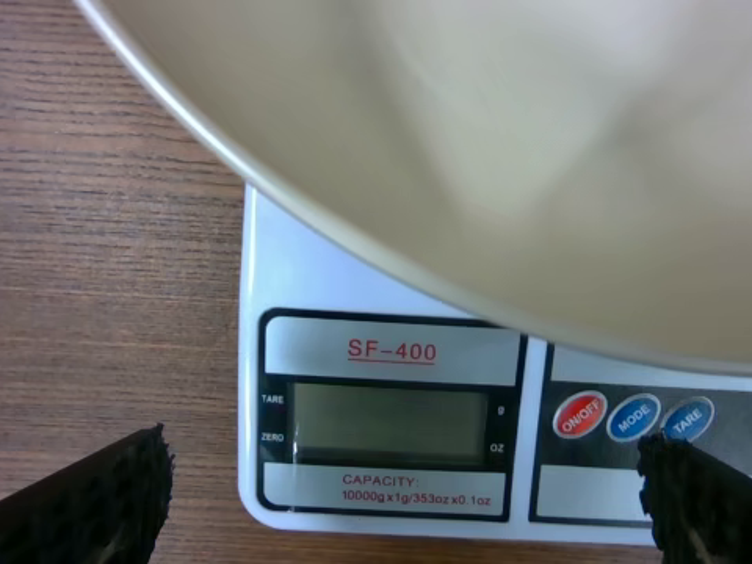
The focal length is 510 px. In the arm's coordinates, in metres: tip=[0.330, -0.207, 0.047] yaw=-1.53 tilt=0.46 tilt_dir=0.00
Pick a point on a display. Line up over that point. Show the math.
Display: pixel (362, 423)
Spot straight below the gripper: (410, 413)
Offset right in the picture ≈ -0.012 m
Offset up in the picture ≈ -0.003 m
Picture right, in the arm's axes = (cos(yaw), sin(yaw)) = (cos(-1.53), sin(-1.53)) = (0.041, -0.999)
Picture up, in the arm's axes = (-sin(yaw), cos(yaw)) = (0.999, 0.041)
Move = offset right * picture right + offset up * picture up = -0.012 * (0.041, -0.999) + (-0.003) * (0.999, 0.041) = (-0.003, 0.012) m
Target = tip + move = (0.330, -0.207) + (-0.003, 0.012) = (0.327, -0.195) m
Distance to move = sqrt((-0.003)^2 + 0.012^2) = 0.012 m
Lined up to begin with (within 0.02 m)? 0.012 < 0.02, so yes
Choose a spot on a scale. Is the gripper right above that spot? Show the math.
Scale: pixel (436, 428)
Spot straight below the gripper: (410, 413)
Offset right in the picture ≈ 0.007 m
Offset up in the picture ≈ -0.004 m
Picture right, in the arm's axes = (cos(yaw), sin(yaw)) = (cos(-1.53), sin(-1.53)) = (0.041, -0.999)
Picture up, in the arm's axes = (-sin(yaw), cos(yaw)) = (0.999, 0.041)
Move = offset right * picture right + offset up * picture up = 0.007 * (0.041, -0.999) + (-0.004) * (0.999, 0.041) = (-0.004, -0.007) m
Target = tip + move = (0.330, -0.207) + (-0.004, -0.007) = (0.326, -0.214) m
Distance to move = sqrt((-0.004)^2 + (-0.007)^2) = 0.008 m
Lined up (within 0.02 m)? 0.008 < 0.02, so yes
